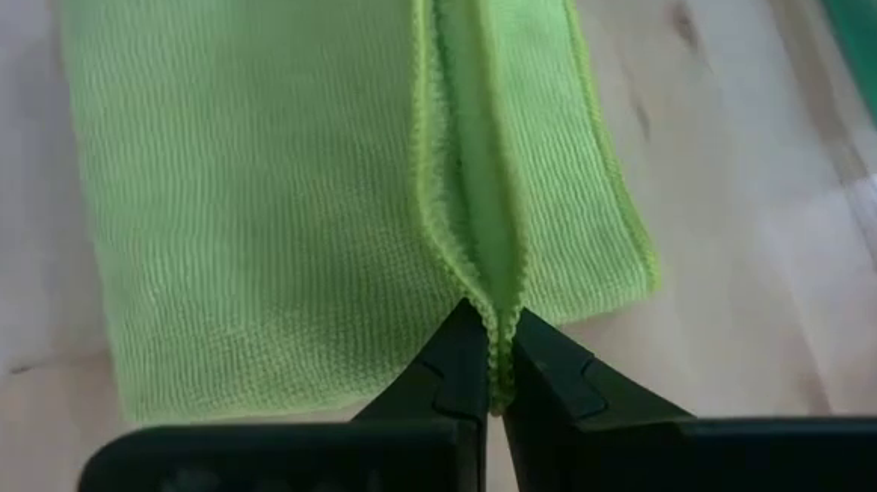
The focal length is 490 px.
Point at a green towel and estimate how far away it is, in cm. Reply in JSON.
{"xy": [350, 160], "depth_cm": 13.2}
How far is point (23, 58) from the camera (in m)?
0.162
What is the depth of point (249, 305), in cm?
12.3
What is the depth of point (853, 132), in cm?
18.3
